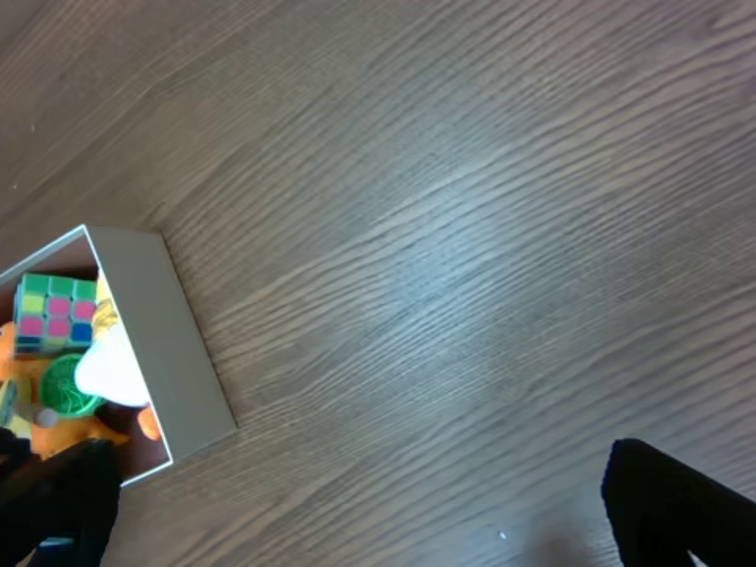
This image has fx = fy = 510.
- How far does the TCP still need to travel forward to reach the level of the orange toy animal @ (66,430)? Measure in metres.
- roughly 0.268 m
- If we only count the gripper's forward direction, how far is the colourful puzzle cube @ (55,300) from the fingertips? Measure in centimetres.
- roughly 30.6 cm
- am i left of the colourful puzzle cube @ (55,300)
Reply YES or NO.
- NO
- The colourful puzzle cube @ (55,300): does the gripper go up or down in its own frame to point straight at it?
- down
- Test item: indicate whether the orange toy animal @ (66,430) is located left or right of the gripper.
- left
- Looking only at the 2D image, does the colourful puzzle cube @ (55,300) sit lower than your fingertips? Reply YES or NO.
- NO
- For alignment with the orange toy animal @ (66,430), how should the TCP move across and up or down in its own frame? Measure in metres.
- left 0.248 m, down 0.225 m
